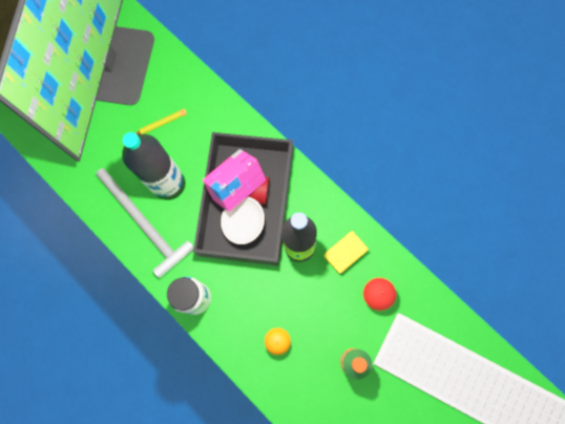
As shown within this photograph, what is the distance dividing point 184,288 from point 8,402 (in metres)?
1.168

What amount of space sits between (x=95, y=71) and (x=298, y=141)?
35.97 inches

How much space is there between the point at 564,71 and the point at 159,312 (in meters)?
1.781

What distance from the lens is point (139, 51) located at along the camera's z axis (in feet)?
4.705

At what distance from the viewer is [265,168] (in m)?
1.352

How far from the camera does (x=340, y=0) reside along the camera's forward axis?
2.183 metres

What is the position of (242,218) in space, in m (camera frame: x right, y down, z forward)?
(-0.098, 0.017, 1.285)

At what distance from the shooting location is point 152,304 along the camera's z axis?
1925 mm

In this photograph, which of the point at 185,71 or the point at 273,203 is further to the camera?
the point at 185,71

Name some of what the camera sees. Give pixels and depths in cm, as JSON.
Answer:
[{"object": "jar", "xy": [188, 296], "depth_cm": 114.1}, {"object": "bowl", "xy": [243, 221], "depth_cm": 128.2}, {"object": "bottle", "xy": [356, 363], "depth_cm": 111.1}]

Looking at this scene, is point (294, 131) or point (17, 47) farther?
point (294, 131)

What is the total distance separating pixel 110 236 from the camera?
4.359ft

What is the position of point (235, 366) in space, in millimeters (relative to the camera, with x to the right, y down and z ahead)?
(-110, 366, 1245)

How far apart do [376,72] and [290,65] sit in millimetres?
339

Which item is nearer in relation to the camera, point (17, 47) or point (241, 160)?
point (17, 47)

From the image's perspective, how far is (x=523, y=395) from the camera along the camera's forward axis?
1193mm

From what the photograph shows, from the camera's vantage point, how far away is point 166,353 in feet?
6.178

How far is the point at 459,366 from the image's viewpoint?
3.974 ft
